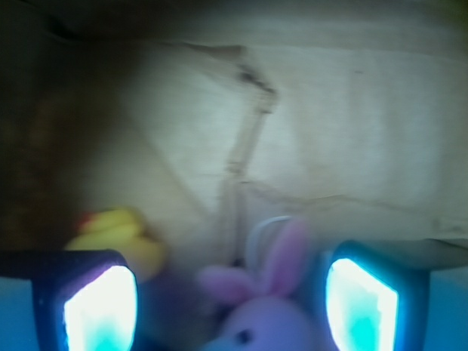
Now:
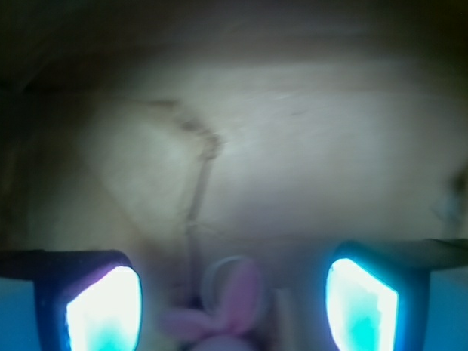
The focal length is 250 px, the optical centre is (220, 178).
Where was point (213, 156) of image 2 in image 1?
[269, 110]
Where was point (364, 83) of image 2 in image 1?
[423, 48]
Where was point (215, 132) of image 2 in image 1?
[273, 86]
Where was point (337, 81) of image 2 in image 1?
[398, 44]
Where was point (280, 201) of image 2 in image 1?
[335, 160]
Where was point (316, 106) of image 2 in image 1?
[377, 66]
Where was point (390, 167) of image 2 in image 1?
[446, 133]
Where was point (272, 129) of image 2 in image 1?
[332, 86]
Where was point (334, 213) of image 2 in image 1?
[390, 176]
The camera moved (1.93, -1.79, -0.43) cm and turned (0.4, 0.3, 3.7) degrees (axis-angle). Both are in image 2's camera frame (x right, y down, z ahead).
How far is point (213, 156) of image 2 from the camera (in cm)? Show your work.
In image 1: (269, 110)
Lens distortion: small
With the camera's turn undone = (269, 110) rotated by (-0.4, -0.3, -3.7) degrees = (263, 109)
Shift in x = 263 − 213 = 50 px
Pixels from centre = 263 − 220 = 43 px
Depth = (focal length × move right − pixels from centre × move ahead) ÷ shift = (250 × 1.93 − 43 × (-0.43)) ÷ 50 = (482.5 − (-18.49)) ÷ 50 = 500.99 ÷ 50 = 10.0 cm
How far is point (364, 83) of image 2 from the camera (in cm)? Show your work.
In image 1: (423, 48)
Lens distortion: too large to triangulate
Estimated depth ≈ 9.2 cm
